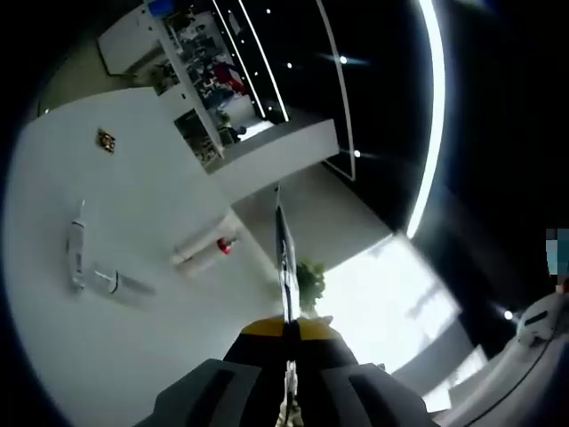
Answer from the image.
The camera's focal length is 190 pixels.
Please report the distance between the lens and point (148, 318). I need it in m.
approx. 0.212 m
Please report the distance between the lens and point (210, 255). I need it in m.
approx. 0.381 m
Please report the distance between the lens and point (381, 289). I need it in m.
approx. 2.266 m
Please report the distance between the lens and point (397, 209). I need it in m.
approx. 2.721 m
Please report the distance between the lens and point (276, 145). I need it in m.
approx. 2.523 m
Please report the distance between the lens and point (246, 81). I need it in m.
approx. 4.466 m
